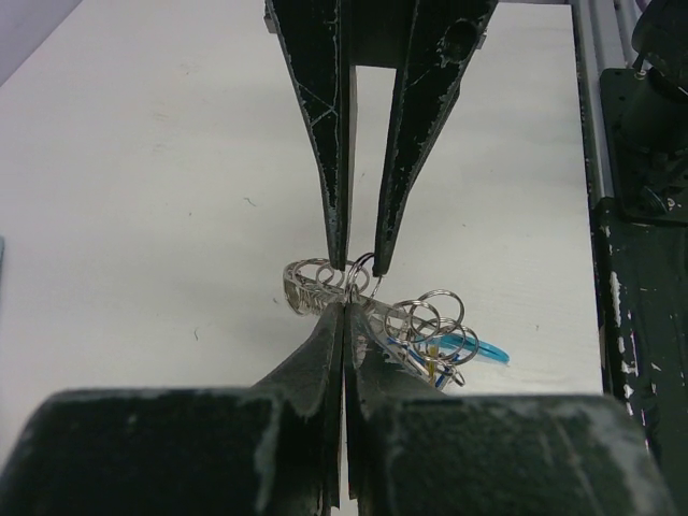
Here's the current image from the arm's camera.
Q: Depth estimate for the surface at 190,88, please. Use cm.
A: 50.2
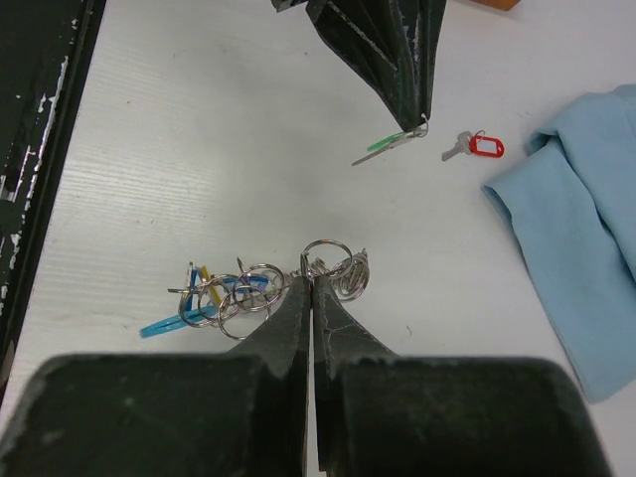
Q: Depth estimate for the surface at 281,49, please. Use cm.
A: 36.6
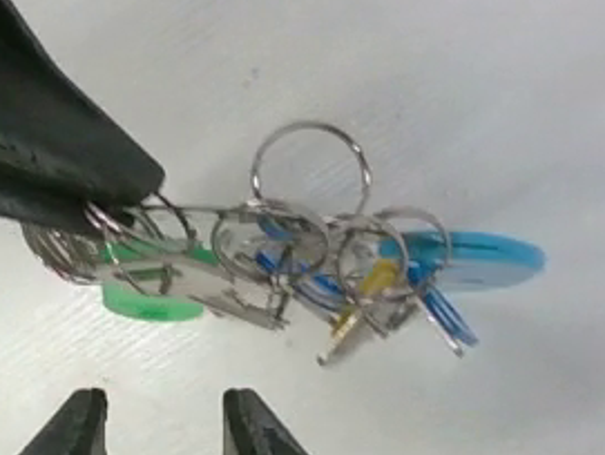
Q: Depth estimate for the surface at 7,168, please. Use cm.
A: 13.4
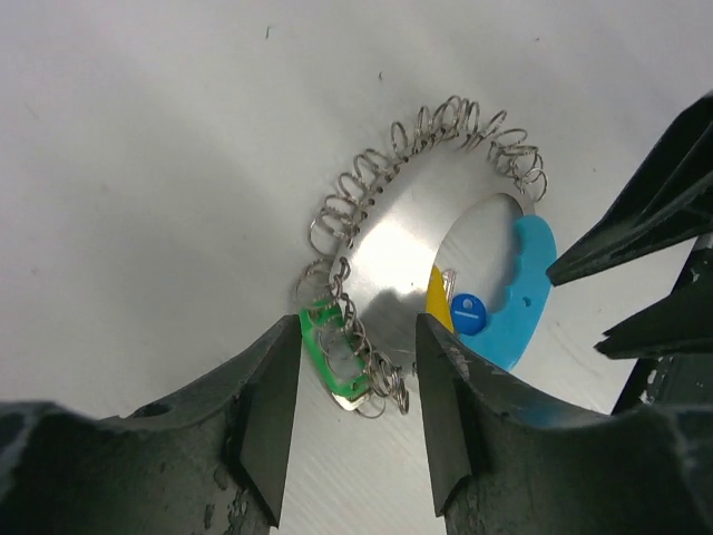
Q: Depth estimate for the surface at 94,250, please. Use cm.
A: 17.9
